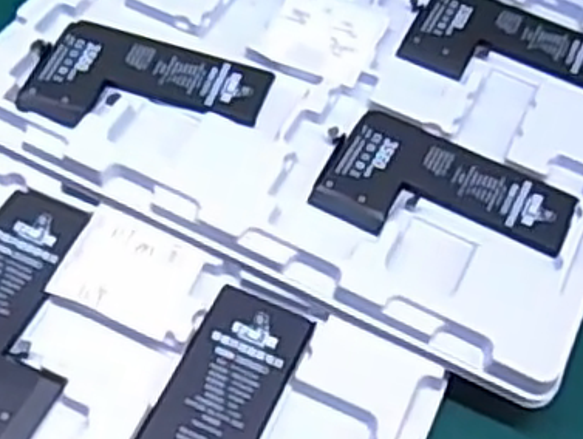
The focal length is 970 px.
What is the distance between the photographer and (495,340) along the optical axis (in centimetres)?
36.1

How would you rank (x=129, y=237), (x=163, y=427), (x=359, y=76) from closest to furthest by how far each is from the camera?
1. (x=163, y=427)
2. (x=129, y=237)
3. (x=359, y=76)

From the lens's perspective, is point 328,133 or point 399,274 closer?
point 399,274

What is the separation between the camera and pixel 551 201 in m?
0.401

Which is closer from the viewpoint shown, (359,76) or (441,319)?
(441,319)

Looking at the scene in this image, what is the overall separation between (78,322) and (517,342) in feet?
0.540

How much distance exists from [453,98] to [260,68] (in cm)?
8.8

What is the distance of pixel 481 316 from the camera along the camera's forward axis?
36.6 cm

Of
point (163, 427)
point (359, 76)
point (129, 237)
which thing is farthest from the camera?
point (359, 76)

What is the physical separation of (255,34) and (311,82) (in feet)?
0.124

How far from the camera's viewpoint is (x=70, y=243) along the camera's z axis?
0.390 m

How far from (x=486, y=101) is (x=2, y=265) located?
0.713ft

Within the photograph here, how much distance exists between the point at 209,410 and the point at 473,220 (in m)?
0.130

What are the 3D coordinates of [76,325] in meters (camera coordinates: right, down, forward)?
(-0.081, 0.040, 0.370)

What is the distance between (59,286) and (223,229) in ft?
0.218

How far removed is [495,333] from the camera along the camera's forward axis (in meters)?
0.362

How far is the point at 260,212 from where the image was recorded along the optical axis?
385 millimetres

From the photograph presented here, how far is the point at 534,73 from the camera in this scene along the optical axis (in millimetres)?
447

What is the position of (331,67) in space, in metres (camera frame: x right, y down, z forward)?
(0.018, -0.069, 0.433)

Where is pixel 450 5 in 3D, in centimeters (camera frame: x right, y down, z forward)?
(7.8, -10.4, 46.5)

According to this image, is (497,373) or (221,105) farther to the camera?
(221,105)

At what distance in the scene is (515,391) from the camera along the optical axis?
360 mm

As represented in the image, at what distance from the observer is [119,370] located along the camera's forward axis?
0.362m
